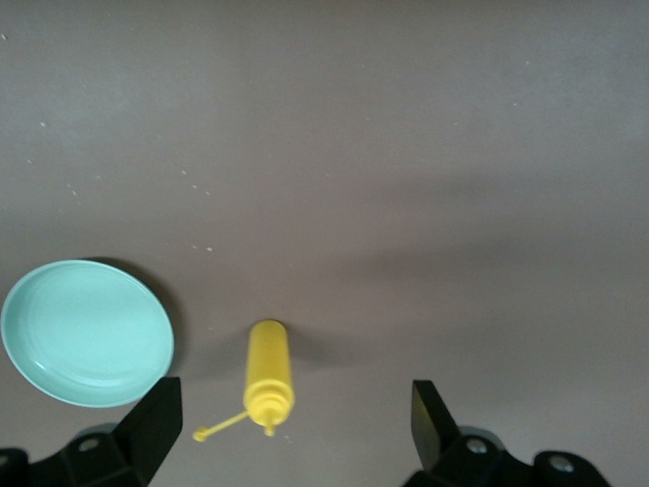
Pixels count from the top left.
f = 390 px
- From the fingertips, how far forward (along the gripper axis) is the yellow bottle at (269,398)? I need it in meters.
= 0.192
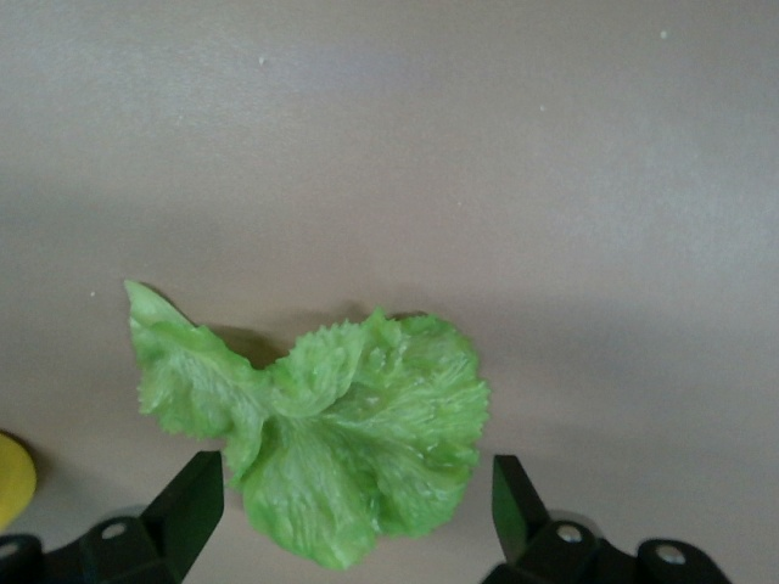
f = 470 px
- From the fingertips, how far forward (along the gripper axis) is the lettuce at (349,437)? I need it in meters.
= 0.042
